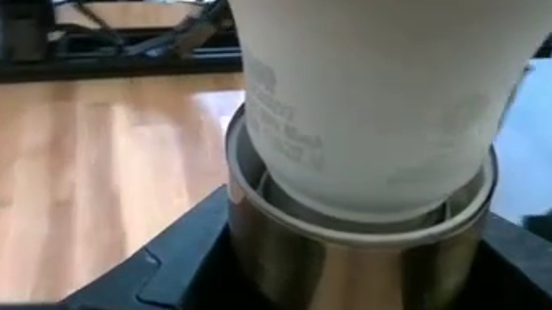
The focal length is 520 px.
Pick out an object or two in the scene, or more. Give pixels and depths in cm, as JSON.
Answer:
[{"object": "lightbulb", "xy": [377, 68], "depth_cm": 5.3}]

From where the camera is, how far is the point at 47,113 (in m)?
0.49

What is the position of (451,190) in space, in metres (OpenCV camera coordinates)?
(0.023, 0.005, 0.070)

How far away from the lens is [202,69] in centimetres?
57.3

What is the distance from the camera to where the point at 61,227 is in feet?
1.28

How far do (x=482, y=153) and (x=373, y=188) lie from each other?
1.6 centimetres

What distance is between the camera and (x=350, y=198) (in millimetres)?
67

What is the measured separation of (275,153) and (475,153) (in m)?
0.03

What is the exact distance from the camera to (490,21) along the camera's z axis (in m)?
0.05

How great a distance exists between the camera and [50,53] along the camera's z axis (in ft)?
1.74

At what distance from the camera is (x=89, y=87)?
0.53m

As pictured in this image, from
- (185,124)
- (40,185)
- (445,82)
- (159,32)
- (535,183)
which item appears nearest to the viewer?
(445,82)

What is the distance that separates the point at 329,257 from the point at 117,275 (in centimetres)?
2.8

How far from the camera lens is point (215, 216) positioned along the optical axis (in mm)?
90

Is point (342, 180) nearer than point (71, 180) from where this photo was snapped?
Yes

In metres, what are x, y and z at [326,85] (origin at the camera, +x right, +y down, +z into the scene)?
(0.005, -0.008, 0.056)

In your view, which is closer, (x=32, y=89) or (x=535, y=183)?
(x=32, y=89)

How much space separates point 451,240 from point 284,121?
0.094 ft
